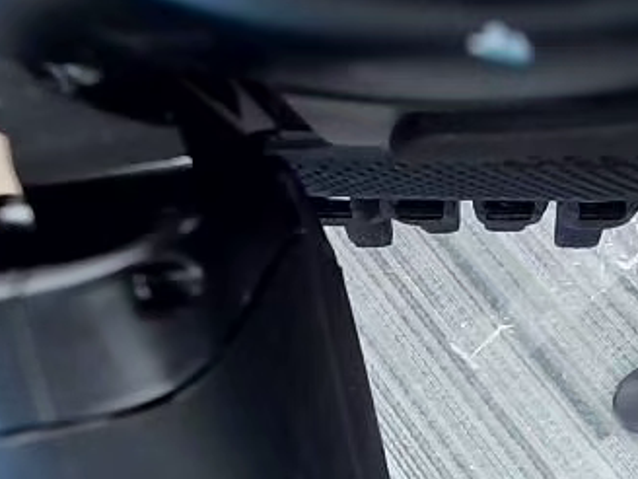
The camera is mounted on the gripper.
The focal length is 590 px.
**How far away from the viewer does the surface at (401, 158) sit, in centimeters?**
Close to 6.2cm.

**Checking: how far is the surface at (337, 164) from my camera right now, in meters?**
Roughly 0.071m.

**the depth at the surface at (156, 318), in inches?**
Maybe 1.6in.

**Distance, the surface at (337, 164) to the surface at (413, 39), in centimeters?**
Estimated: 2.5cm.

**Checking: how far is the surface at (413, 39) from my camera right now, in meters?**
Its depth is about 0.047m.

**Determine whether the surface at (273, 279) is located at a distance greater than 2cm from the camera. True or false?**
True

